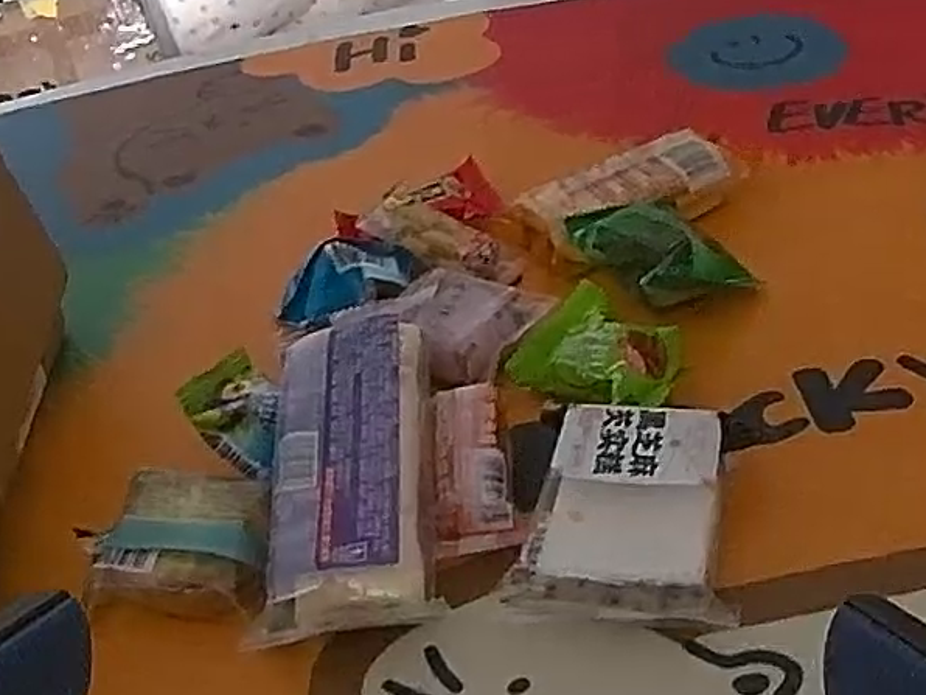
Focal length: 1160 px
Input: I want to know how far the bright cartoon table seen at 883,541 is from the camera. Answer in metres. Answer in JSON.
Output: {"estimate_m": 0.334}
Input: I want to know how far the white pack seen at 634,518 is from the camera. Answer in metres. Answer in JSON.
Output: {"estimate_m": 0.332}
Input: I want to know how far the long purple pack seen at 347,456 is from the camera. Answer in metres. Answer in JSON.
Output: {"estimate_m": 0.362}
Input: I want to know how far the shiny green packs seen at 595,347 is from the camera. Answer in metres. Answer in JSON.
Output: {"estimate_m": 0.395}
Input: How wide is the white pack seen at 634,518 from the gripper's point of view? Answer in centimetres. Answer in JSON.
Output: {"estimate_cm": 5.3}
